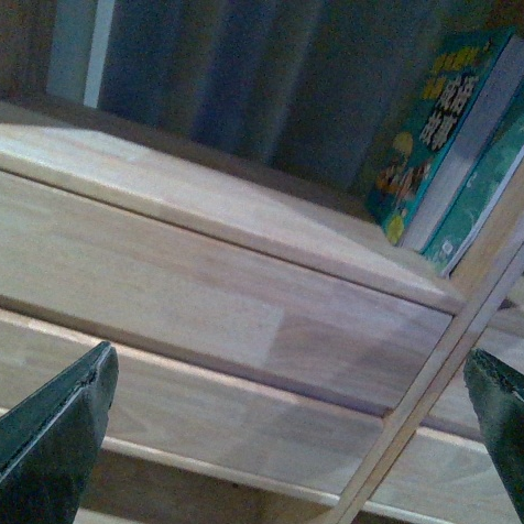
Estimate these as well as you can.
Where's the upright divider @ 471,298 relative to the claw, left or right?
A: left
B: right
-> B: right
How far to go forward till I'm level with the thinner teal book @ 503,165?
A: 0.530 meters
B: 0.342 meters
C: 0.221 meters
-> B: 0.342 meters
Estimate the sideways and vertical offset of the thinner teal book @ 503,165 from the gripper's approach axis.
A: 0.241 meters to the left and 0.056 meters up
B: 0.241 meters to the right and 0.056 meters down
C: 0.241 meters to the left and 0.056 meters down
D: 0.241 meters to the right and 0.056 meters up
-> B: 0.241 meters to the right and 0.056 meters down
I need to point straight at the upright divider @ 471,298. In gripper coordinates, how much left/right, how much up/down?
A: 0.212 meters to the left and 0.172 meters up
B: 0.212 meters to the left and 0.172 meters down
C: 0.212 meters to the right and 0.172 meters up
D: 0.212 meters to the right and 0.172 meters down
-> D: 0.212 meters to the right and 0.172 meters down
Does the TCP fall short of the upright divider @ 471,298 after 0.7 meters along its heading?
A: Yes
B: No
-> B: No
